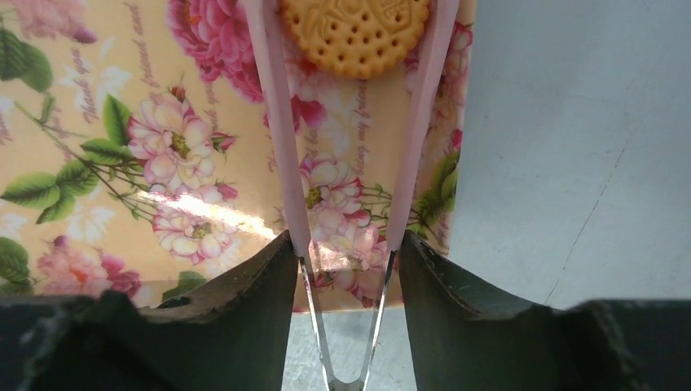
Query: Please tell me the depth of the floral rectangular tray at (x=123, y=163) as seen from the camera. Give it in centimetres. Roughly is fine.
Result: 14
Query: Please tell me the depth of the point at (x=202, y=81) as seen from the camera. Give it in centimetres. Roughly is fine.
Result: 13
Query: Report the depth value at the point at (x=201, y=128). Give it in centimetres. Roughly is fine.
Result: 13
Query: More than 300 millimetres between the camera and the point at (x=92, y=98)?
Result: nope
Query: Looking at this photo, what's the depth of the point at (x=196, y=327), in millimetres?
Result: 53
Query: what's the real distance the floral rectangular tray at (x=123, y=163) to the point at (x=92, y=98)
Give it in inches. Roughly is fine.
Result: 1
